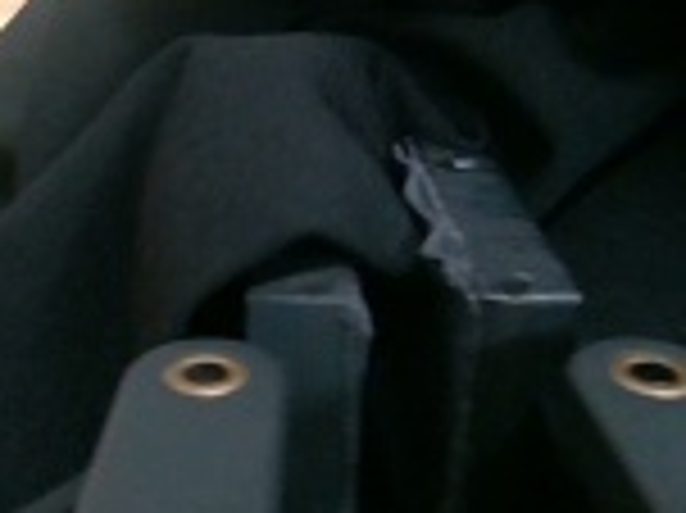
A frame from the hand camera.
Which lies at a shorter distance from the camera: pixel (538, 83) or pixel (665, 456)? pixel (665, 456)
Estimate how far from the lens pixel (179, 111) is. 9.9 cm
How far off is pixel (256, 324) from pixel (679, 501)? 3.6 cm
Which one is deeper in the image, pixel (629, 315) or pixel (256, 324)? pixel (629, 315)
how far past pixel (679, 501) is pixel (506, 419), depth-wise 2.1 cm
